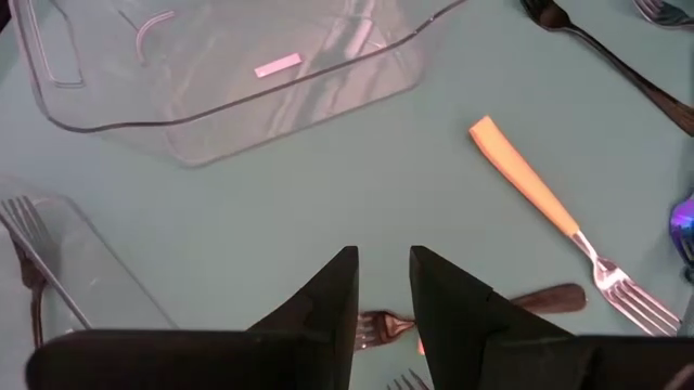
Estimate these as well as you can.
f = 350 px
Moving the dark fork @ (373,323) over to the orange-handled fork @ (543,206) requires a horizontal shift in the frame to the right.
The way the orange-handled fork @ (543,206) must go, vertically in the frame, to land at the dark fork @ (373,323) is down.
